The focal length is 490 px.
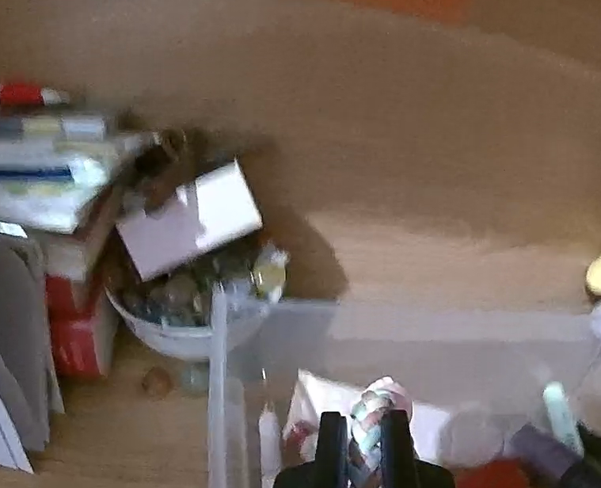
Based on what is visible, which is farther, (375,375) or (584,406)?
(584,406)

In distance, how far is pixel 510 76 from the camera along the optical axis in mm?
293

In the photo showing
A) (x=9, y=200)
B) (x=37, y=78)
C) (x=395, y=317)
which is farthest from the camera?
(x=37, y=78)

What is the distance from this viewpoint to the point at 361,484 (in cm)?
10.4

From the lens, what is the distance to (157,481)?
21.9 cm

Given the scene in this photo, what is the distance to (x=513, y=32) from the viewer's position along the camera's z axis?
0.28m

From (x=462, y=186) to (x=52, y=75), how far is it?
0.947 feet

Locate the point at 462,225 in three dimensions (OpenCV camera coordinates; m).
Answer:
(0.121, -0.016, 0.353)

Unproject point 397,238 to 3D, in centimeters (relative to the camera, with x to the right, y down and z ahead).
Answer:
(7.1, -0.4, 35.4)

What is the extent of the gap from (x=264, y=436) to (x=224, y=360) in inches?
2.67

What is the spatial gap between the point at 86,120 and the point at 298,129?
0.430 ft

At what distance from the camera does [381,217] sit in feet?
1.12

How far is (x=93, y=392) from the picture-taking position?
10.28 inches

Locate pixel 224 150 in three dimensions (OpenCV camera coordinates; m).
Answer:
(-0.049, -0.060, 0.306)

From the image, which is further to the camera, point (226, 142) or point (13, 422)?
point (226, 142)

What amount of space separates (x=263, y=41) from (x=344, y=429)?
238 mm

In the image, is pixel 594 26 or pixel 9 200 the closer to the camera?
pixel 9 200

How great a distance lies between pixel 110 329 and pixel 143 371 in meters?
0.03

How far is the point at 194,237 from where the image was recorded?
25.0 cm

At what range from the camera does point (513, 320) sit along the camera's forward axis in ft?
0.83

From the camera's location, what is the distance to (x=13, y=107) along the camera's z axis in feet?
0.82

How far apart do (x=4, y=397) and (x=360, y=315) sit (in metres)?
0.18

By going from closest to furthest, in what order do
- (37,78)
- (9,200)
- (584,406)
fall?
(9,200) → (37,78) → (584,406)
